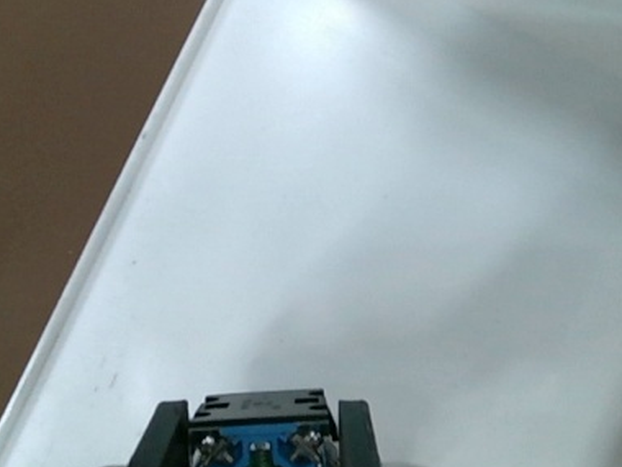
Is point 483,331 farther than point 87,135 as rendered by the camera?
No

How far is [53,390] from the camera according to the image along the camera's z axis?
7.88 inches

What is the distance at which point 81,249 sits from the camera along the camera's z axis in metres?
0.407

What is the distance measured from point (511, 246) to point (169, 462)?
122 millimetres

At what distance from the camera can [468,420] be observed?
20.5 centimetres

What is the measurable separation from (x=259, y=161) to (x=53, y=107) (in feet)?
0.864

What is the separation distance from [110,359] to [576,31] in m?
0.169

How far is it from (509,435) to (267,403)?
88 millimetres

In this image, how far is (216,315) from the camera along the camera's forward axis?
203 millimetres

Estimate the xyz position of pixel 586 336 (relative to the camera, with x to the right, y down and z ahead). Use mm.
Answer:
(86, 32, 201)

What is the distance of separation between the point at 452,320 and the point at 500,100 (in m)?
0.071

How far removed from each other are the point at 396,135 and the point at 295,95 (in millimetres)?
34

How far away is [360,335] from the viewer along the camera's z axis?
206 millimetres

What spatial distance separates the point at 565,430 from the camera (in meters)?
0.203

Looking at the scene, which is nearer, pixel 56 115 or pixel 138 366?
pixel 138 366

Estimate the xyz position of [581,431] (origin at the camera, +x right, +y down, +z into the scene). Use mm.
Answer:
(86, 62, 203)

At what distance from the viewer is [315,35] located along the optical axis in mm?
195

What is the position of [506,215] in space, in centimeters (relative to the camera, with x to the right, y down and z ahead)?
(6.2, -0.6, 20.1)

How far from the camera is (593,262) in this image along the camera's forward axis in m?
0.199

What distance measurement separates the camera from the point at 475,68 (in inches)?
7.69
